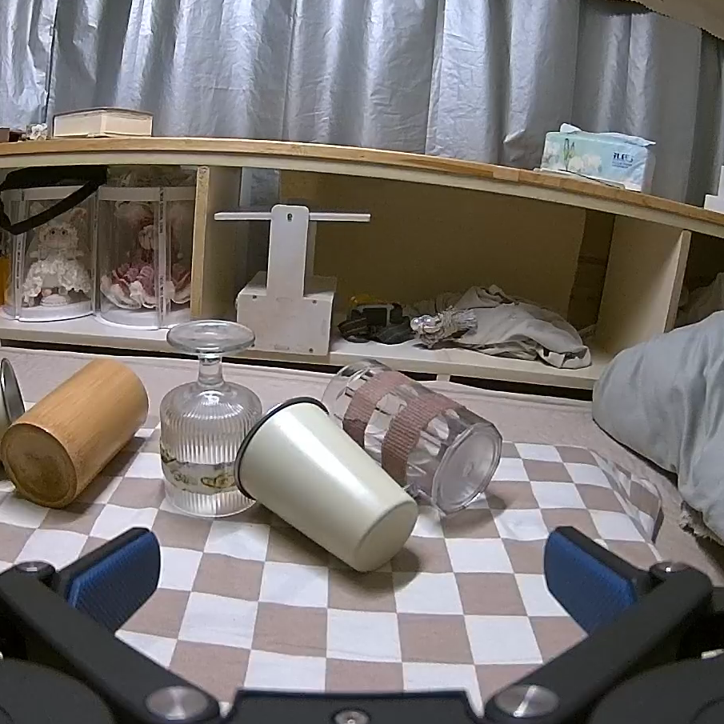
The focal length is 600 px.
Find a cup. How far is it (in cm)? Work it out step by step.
Position in the image: (297, 462)
Edges: (253, 428), (410, 535)
Apparent size = √((410 − 253)² + (535 − 428)²) = 190 px
Actual size ≈ 12.0 cm
Distance from the camera = focal length × actual size / apparent size = 600 × 12.0 / 190 = 37.9 cm
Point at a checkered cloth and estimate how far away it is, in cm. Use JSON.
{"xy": [253, 606], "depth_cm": 31.8}
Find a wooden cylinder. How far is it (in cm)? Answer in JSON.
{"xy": [57, 448], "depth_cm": 35.6}
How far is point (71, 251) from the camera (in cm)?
86.3
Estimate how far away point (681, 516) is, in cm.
57.3
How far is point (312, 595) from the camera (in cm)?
33.2
